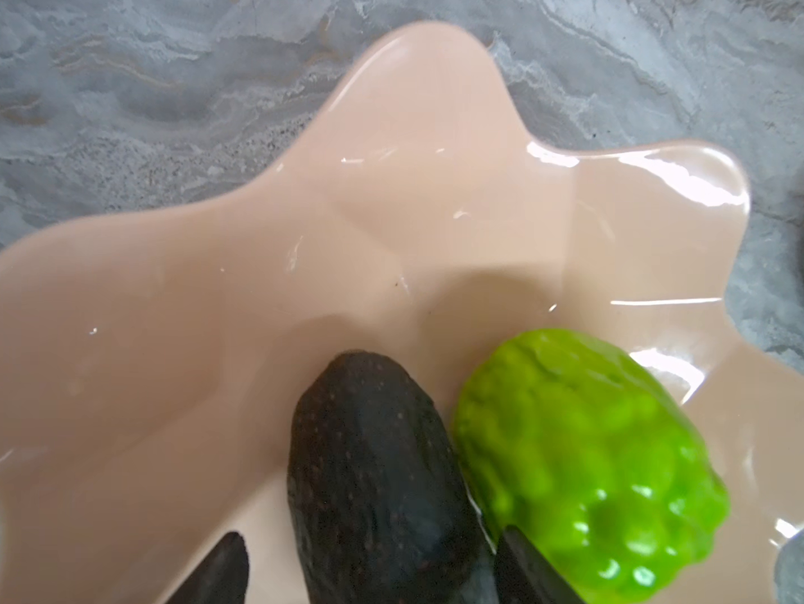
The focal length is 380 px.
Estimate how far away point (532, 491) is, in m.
0.095
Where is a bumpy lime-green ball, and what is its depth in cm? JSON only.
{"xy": [581, 451], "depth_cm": 9.4}
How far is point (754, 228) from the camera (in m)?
0.213
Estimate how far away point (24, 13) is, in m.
0.117
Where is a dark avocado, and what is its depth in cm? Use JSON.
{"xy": [394, 552], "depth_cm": 8.3}
